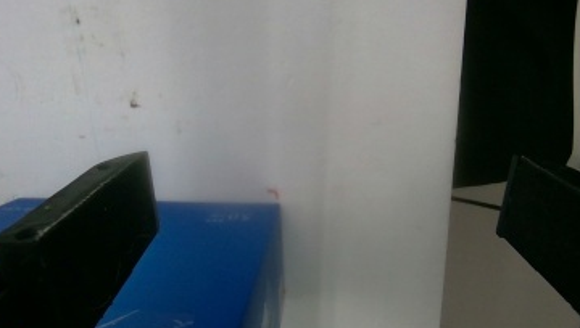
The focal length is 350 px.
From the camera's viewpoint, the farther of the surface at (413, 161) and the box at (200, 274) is the surface at (413, 161).
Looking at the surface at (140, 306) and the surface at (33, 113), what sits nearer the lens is the surface at (140, 306).
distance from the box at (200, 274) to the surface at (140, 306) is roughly 36 mm
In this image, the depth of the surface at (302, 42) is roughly 260 mm.
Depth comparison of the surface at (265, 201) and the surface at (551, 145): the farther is the surface at (551, 145).
